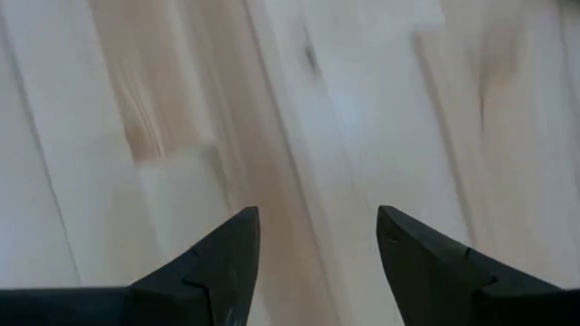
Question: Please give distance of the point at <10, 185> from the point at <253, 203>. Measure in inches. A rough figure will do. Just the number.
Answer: 5

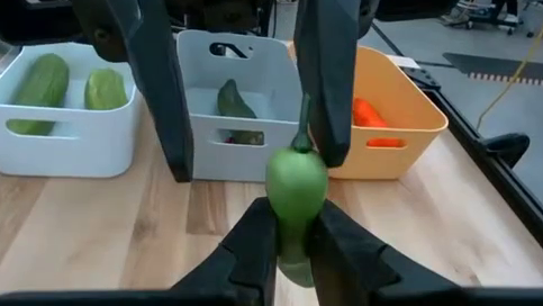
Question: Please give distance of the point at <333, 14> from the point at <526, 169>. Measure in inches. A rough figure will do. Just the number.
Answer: 103

